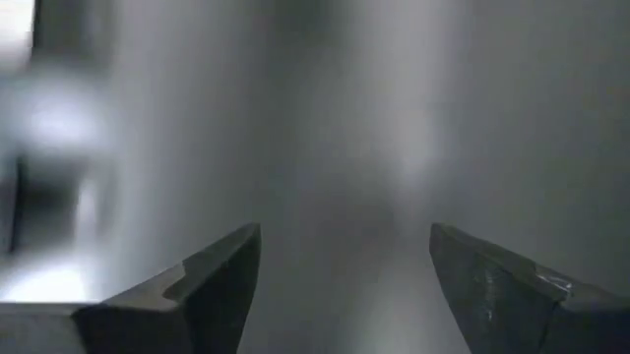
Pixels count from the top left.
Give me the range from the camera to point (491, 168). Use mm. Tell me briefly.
Point (491, 168) sits about 221 mm away.
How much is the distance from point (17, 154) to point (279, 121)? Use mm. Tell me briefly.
About 269 mm apart.
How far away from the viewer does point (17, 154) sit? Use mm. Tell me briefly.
It's about 308 mm away.
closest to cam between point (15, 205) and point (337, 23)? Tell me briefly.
Point (337, 23), it seems.
